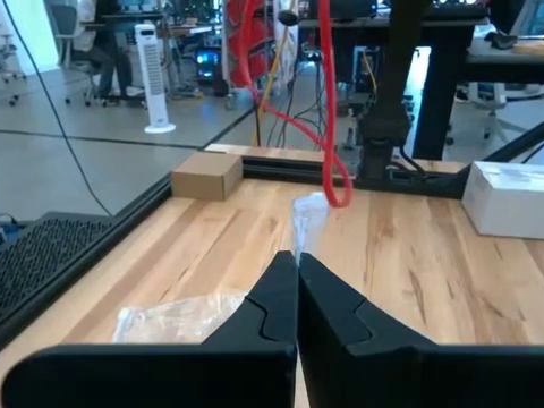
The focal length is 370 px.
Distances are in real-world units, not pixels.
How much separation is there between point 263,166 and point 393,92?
0.298m

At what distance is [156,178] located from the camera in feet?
8.380

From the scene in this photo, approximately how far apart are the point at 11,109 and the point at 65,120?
1.087m

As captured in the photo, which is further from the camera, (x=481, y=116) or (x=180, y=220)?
(x=481, y=116)

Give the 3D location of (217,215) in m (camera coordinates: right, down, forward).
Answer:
(-0.094, 0.020, 0.621)

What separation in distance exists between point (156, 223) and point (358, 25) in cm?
71.2

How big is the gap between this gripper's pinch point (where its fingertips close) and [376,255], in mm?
437

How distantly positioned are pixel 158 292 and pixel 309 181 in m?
0.379

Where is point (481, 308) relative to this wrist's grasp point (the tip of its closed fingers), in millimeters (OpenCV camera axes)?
(235, 101, 318)

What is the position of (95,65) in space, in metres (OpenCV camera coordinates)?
(-2.020, -1.590, 4.122)

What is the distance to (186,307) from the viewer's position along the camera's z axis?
0.427 meters

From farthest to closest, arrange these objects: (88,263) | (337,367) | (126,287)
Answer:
1. (88,263)
2. (126,287)
3. (337,367)

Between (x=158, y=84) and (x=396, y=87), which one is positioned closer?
(x=396, y=87)

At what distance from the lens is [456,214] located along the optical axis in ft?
2.023

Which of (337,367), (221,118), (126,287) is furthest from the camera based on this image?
(221,118)

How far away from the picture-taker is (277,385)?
0.116 ft

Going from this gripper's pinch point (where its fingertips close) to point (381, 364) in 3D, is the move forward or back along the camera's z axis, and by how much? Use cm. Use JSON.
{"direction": "back", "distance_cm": 6.2}

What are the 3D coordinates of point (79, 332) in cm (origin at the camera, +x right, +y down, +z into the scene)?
(-21.3, 14.3, 39.6)

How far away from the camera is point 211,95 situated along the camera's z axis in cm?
476.2

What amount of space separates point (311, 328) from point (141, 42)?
11.775 feet

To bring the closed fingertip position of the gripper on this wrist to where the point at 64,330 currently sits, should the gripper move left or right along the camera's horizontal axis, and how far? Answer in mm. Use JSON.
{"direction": "left", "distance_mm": 239}

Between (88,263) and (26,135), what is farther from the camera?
(26,135)

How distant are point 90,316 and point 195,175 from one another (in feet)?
1.015

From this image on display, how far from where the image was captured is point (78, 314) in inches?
16.55

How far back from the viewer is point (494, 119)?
3.128 m

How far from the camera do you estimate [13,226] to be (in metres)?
1.892

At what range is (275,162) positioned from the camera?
0.781 meters
